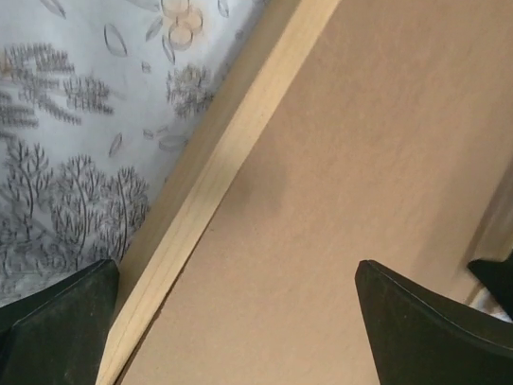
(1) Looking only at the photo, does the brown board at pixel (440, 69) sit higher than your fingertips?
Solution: yes
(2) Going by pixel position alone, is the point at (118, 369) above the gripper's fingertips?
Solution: no
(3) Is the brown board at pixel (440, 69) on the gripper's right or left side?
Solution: right
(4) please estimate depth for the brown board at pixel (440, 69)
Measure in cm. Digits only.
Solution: 22.1
